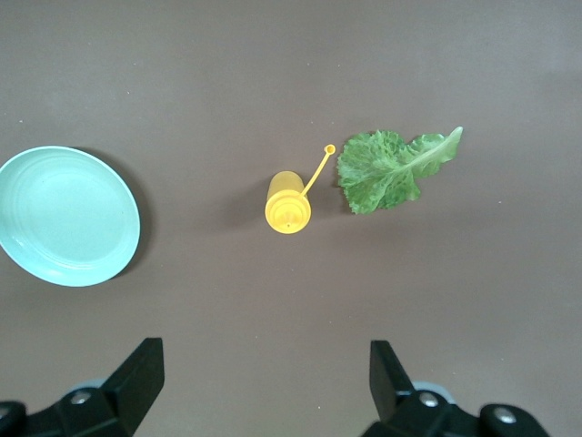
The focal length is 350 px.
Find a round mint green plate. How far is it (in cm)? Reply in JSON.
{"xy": [69, 216], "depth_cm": 49.4}
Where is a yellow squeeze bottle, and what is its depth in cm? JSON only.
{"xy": [287, 208], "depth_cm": 35.6}
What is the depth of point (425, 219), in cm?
52.3
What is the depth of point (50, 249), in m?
0.51
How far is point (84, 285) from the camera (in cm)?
50.6
